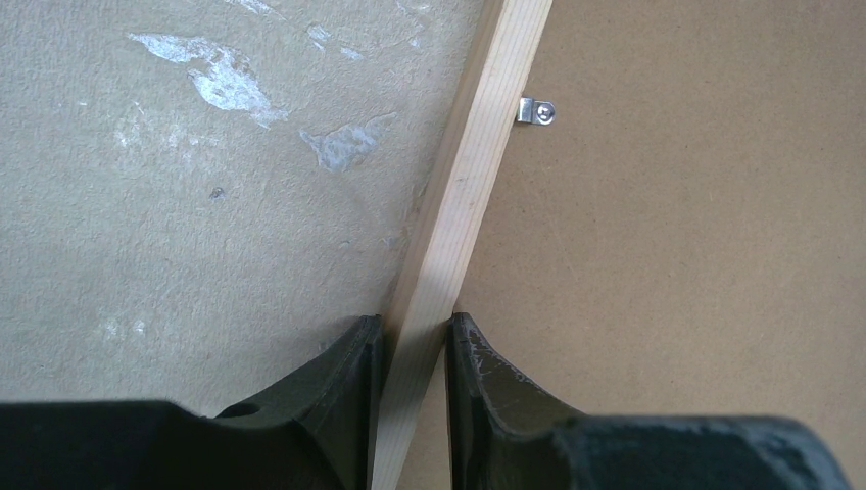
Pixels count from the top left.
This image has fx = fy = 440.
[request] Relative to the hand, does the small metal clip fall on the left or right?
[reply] right
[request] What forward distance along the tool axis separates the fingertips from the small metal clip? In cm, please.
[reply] 5.6 centimetres
